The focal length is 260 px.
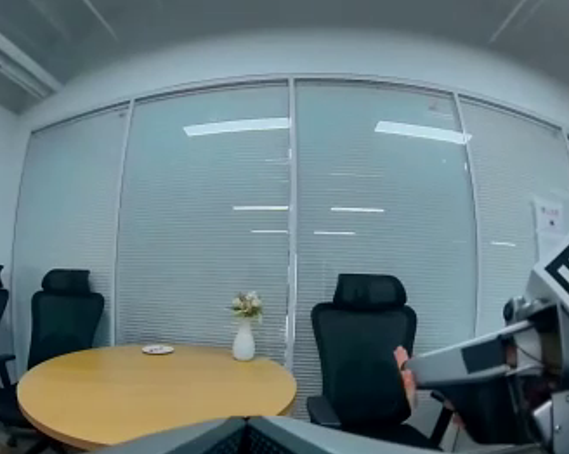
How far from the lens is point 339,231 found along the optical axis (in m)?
1.470

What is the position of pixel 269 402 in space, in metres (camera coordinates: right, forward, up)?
(-0.027, 0.644, -0.503)

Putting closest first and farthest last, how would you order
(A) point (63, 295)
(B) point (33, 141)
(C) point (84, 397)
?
(C) point (84, 397) → (A) point (63, 295) → (B) point (33, 141)

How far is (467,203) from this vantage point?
5.036ft

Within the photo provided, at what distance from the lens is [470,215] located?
59.78 inches

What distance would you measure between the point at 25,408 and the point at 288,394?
763 mm

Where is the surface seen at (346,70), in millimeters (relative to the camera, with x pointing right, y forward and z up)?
(438, 1732, 1072)

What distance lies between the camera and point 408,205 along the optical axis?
1.516 metres

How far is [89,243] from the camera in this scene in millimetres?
1428

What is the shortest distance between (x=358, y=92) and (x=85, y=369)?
82.42 inches

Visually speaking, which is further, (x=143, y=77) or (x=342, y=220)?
(x=143, y=77)

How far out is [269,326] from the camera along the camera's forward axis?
4.435ft

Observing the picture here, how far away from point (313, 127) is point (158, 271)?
127.5cm

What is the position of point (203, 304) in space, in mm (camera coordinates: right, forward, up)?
(-451, 1374, -432)

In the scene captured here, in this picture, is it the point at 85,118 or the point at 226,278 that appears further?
the point at 85,118

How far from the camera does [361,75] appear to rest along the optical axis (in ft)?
5.614

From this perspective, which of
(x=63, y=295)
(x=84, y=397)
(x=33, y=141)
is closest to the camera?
(x=84, y=397)

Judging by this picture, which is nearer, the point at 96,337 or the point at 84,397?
the point at 84,397

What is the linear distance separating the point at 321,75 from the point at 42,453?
2964 millimetres

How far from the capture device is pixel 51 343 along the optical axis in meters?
1.061

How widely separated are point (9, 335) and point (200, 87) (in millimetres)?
2379

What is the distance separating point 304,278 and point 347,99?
1.166 meters

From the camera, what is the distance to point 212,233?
57.57 inches
